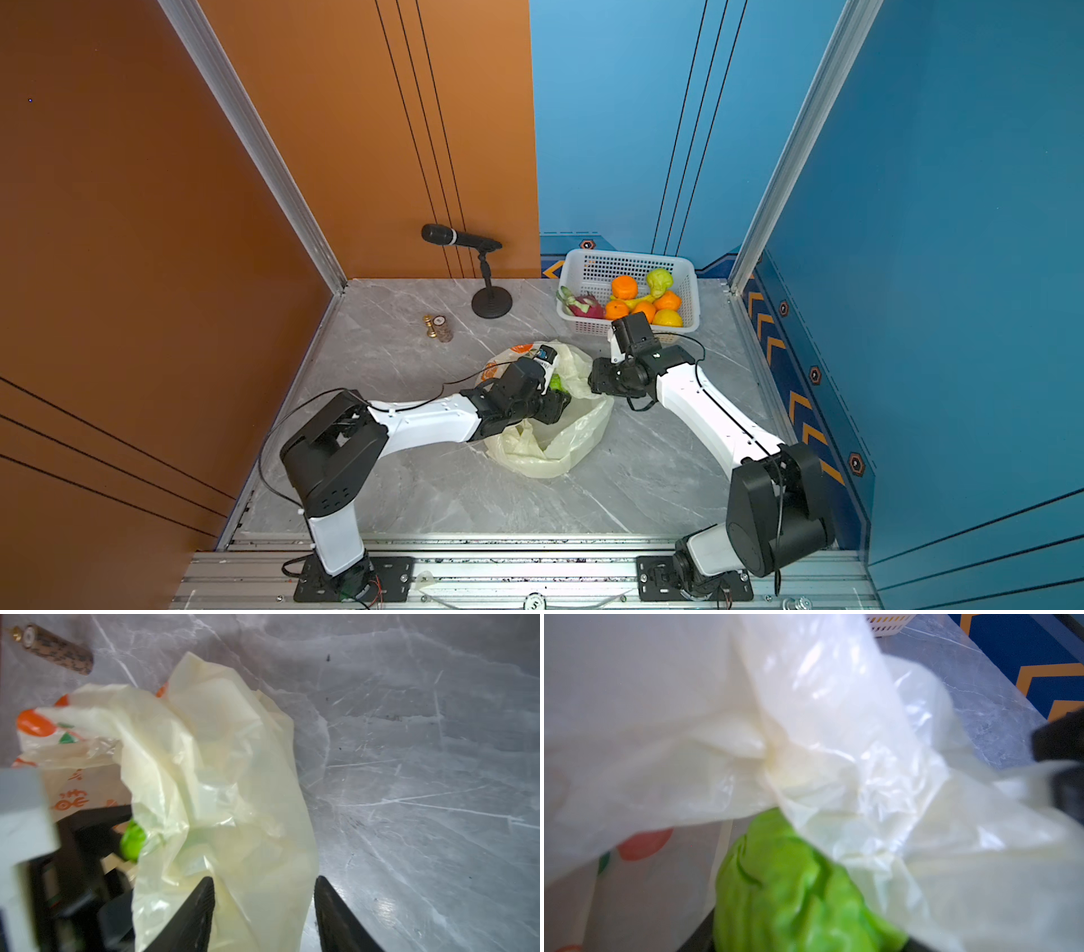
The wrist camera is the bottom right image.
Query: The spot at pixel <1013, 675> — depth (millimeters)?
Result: 385 millimetres
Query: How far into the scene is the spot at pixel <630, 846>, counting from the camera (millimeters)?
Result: 133 millimetres
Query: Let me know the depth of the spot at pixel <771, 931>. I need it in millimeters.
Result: 54 millimetres
